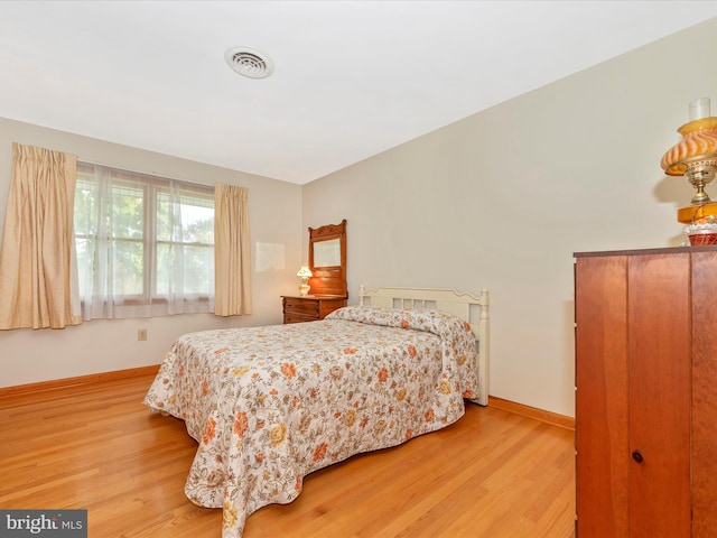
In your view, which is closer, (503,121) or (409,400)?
(409,400)

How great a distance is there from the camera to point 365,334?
90.4 inches

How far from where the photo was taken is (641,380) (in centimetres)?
105

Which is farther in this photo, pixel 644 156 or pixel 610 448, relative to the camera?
pixel 644 156

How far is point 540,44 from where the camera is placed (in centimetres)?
188

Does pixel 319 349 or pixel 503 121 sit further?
pixel 503 121

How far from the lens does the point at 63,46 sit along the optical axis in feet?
6.21

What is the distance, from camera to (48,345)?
9.57 feet

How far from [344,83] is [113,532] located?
261 cm

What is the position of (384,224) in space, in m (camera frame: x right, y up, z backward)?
(0.27, 0.45, -3.39)

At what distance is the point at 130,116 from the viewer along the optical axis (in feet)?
8.80

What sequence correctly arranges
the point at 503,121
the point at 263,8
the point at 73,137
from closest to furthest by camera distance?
the point at 263,8
the point at 503,121
the point at 73,137

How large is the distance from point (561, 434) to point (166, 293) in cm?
365

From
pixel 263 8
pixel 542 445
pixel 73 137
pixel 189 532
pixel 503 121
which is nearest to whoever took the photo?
pixel 189 532

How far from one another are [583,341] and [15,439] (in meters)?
3.10

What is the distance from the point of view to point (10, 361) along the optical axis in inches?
109

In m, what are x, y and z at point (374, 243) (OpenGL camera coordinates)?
(0.17, 0.27, -3.51)

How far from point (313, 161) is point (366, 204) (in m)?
0.79

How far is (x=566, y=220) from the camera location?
7.14ft

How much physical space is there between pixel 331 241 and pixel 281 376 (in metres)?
2.70

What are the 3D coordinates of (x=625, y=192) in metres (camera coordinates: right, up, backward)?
(1.56, 0.45, -1.94)

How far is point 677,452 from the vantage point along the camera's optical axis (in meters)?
0.98

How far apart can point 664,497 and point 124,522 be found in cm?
192
